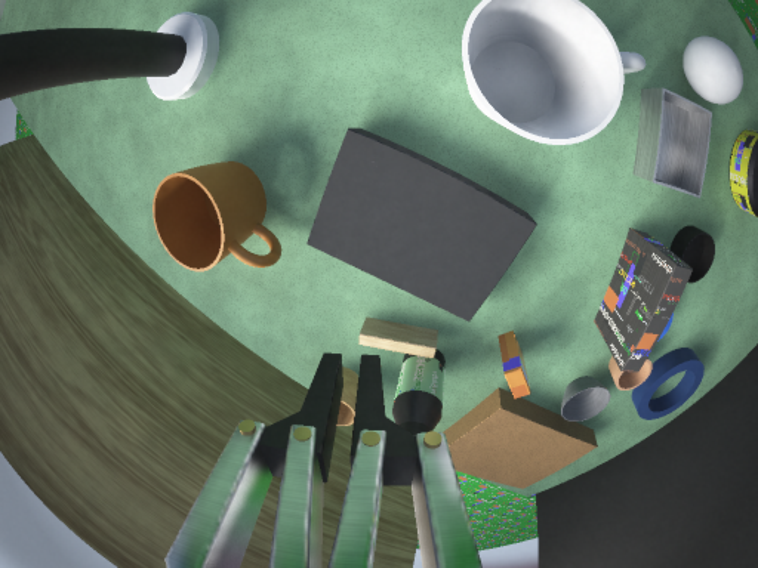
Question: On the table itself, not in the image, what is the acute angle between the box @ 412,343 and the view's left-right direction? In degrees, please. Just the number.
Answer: 5

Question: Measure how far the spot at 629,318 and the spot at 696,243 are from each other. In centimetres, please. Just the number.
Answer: 12.1

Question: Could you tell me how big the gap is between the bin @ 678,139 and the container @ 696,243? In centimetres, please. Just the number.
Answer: 3.8

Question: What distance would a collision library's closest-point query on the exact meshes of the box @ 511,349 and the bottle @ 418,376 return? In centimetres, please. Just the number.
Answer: 6.0

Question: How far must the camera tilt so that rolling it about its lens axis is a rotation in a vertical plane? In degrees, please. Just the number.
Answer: 58

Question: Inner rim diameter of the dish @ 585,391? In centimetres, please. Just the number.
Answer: 5.9

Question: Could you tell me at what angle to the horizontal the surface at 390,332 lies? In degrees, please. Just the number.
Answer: 89

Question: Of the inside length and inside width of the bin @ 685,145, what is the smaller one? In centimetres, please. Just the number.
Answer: 5.5

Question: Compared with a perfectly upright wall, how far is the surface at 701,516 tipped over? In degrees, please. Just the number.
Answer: 0

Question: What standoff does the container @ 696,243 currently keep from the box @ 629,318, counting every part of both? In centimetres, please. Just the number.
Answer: 3.6

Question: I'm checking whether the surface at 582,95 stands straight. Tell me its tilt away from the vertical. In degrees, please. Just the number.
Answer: 6

